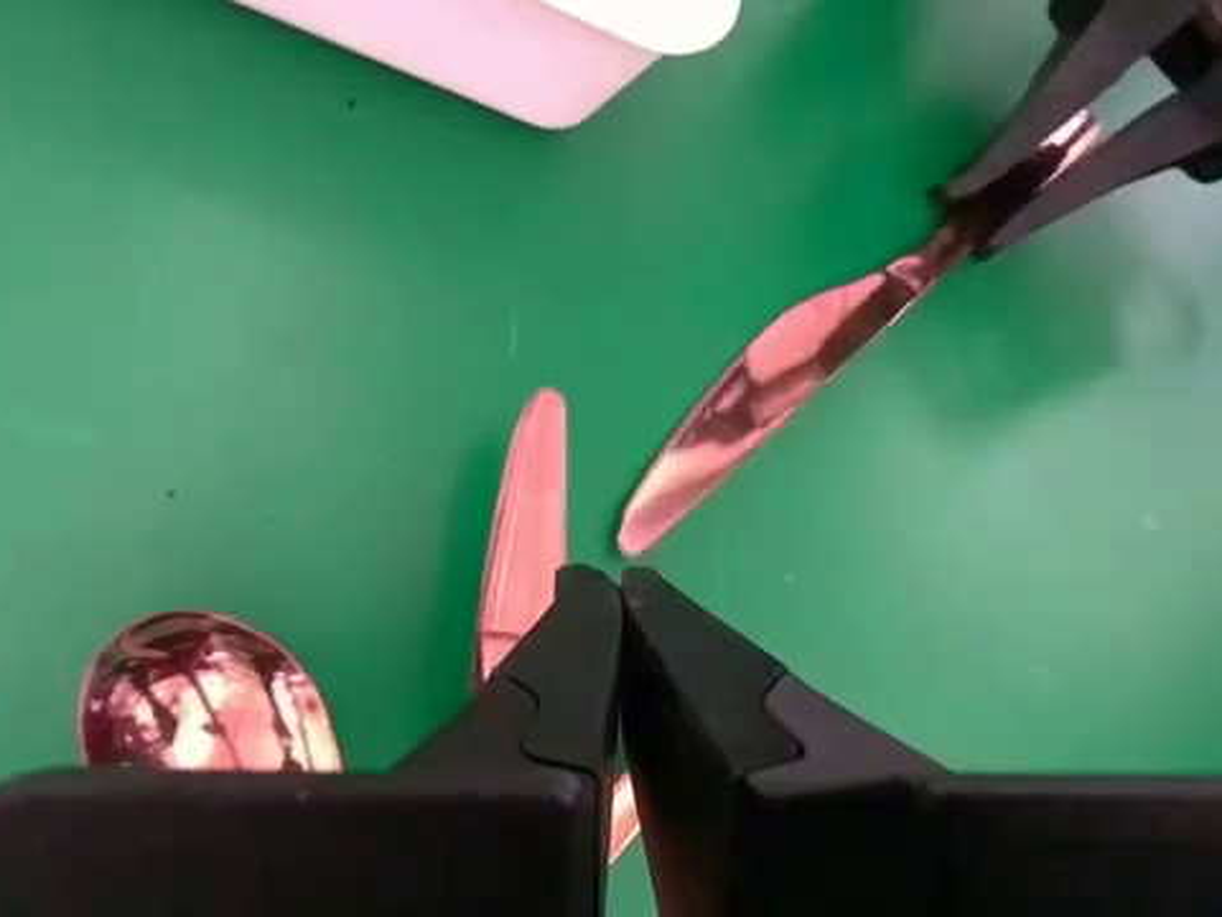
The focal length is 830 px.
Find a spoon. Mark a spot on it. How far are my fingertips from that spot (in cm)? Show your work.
Where the fingertips would meet: pixel (623, 611), depth ≈ 11.0 cm
Spoon: pixel (197, 701), depth ≈ 11.6 cm
Ahead = object depth − fingertip depth = 11.6 − 11.0 = 0.6 cm
Right of the fingertips ≈ -6.0 cm
Down from the fingertips ≈ 1.4 cm
Total distance = √(ahead² + right² + down²) = √(0.6² + (-6.0)² + 1.4²) = 6.2 cm
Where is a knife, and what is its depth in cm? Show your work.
Location: (826, 329)
Edges: (820, 293), (864, 342)
Size in the image = √((864 − 820)² + (342 − 293)²) = 66 px
Actual size ≈ 1.8 cm
Distance = focal length × actual size ÷ size in the image = 830 × 1.8 ÷ 66 = 22.6 cm
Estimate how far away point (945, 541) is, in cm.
21.4
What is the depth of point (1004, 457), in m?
0.229
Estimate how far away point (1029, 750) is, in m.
0.210
